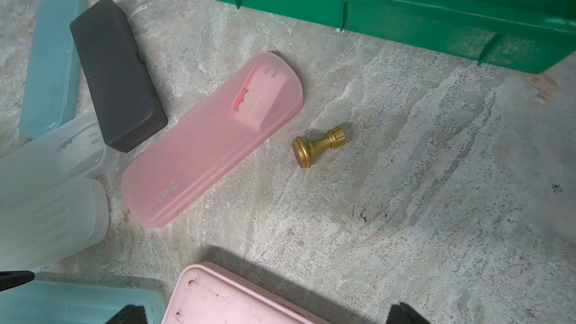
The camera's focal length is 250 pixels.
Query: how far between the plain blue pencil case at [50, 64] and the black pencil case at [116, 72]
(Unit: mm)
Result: around 129 mm
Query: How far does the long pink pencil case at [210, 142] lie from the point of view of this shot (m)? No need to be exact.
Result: around 0.25 m
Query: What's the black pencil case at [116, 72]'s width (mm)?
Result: around 74 mm
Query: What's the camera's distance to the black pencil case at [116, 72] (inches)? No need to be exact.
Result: around 11 in
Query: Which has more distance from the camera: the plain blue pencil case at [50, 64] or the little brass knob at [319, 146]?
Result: the plain blue pencil case
